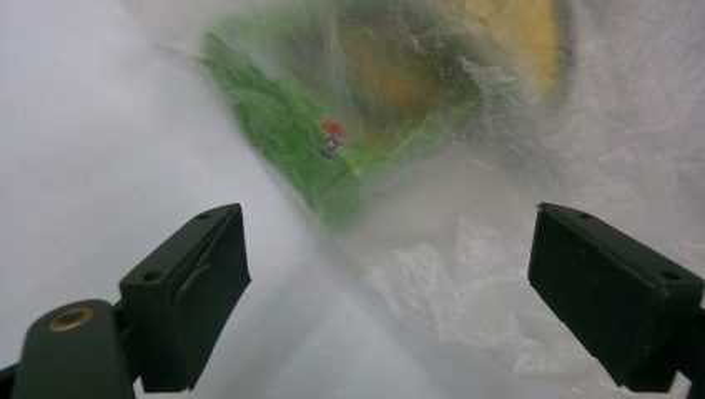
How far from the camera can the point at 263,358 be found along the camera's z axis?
14.1 centimetres

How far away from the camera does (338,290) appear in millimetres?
159

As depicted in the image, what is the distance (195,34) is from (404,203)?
14.4 centimetres

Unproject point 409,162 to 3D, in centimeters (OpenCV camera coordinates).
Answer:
(3.1, -2.0, 19.5)

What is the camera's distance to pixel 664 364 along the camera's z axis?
0.065 meters

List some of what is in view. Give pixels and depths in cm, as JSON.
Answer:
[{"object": "bag", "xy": [466, 250], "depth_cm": 18.2}]

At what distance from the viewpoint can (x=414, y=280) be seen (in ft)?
0.555

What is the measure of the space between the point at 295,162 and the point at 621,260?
5.40 inches

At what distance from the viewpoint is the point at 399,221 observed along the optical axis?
0.180 metres

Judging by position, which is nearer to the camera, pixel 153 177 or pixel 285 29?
pixel 153 177

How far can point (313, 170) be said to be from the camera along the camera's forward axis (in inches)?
6.90

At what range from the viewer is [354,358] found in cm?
14.9

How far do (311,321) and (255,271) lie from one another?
0.032 metres

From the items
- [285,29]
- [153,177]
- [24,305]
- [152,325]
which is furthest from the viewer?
[285,29]

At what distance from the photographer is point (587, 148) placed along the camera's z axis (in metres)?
0.232

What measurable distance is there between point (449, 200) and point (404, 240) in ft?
0.119

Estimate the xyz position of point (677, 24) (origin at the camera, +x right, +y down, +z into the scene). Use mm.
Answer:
(281, -152, 310)

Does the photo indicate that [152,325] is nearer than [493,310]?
Yes
